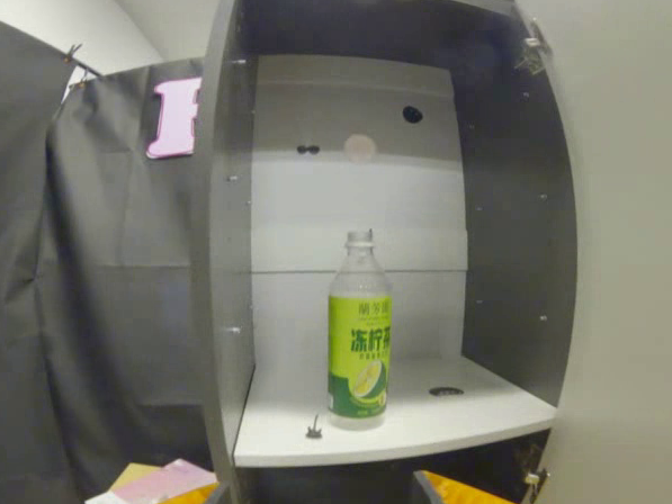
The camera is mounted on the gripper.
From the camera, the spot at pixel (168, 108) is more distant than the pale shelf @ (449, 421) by 63cm.
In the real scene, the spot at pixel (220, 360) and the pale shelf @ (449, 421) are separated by 26cm, point to point.
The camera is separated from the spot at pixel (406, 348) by 61cm.
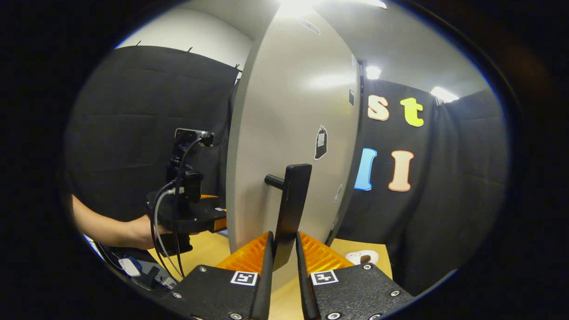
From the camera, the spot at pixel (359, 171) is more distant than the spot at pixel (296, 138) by 71cm.
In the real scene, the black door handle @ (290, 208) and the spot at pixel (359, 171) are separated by 88cm, point to point.
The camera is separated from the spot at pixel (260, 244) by 11cm.
